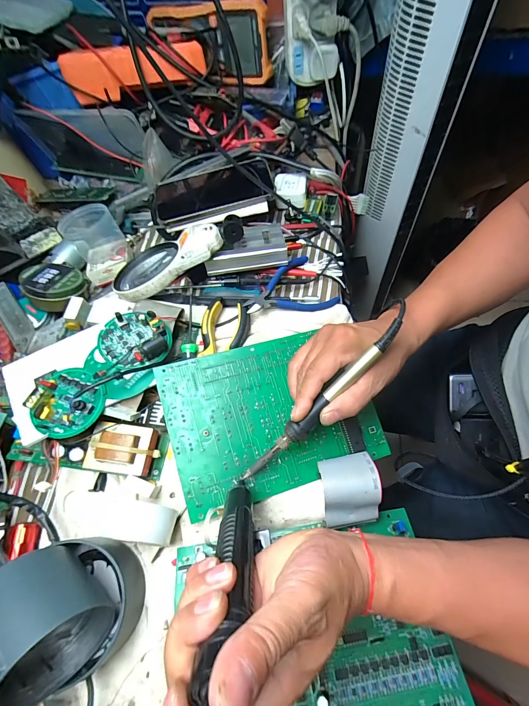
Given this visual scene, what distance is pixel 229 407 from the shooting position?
1.101 feet

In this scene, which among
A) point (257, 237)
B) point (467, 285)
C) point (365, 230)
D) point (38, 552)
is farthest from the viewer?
point (365, 230)

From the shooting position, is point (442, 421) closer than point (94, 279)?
Yes

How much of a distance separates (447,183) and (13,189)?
128.1 cm

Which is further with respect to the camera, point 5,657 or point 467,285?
point 467,285

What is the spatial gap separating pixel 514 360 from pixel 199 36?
619 mm

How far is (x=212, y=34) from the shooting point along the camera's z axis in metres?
0.517

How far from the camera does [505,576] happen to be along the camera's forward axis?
7.29 inches

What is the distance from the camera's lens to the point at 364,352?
28.3cm

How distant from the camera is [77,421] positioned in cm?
32.5

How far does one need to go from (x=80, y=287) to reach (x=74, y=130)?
22.0 cm

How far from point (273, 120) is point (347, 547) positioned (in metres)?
0.613

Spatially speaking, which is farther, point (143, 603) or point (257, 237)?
point (257, 237)

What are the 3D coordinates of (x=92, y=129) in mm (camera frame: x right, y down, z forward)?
(-221, -288, 492)

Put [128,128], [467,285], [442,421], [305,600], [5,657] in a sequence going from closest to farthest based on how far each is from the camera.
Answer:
1. [305,600]
2. [5,657]
3. [467,285]
4. [442,421]
5. [128,128]

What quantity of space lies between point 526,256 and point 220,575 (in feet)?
1.331

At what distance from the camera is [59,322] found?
0.425m

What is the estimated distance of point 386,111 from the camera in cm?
62.5

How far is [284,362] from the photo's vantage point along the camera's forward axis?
35.6 cm

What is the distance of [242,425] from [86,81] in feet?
1.545

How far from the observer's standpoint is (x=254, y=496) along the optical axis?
308 millimetres

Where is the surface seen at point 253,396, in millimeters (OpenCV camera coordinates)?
(-7, 51, 341)

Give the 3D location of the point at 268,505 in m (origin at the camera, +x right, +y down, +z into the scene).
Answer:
(0.007, 0.158, 0.307)
